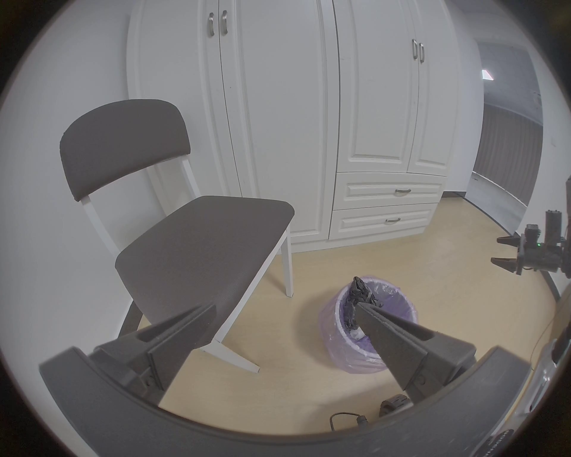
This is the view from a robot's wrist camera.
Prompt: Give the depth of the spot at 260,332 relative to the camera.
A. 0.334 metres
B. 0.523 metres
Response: B

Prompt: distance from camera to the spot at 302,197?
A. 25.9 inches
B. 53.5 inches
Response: A

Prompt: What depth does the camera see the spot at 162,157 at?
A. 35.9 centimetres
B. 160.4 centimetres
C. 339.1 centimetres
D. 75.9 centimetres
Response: A

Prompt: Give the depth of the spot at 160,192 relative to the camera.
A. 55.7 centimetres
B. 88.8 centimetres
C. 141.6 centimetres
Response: A

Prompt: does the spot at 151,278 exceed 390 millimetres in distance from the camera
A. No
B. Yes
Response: A

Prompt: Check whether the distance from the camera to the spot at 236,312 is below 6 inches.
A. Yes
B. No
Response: B

